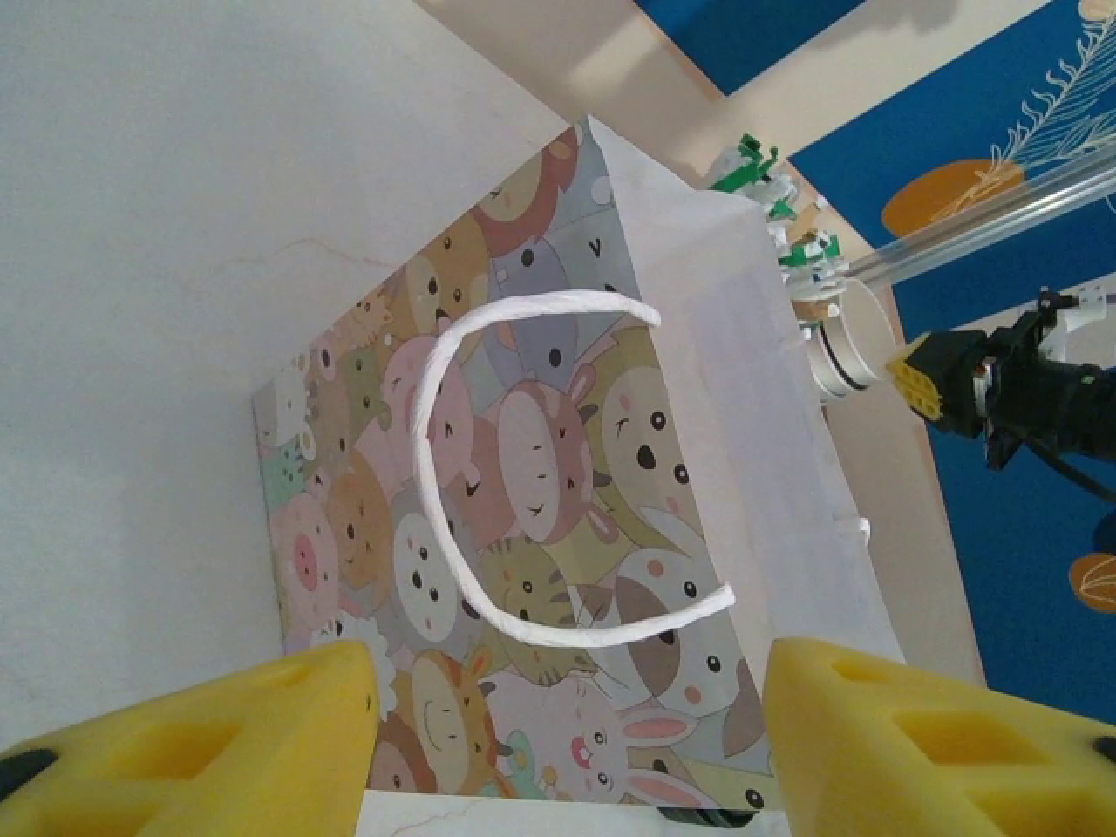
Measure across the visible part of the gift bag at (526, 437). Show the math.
True size ≈ 20.9 cm
Edge pixels: (459, 218), (639, 803)
Size in pixels = √((639 - 459)² + (803 - 218)²) = 612 px
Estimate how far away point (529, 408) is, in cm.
23.3
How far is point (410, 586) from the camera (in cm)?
28.2
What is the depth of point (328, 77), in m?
0.498
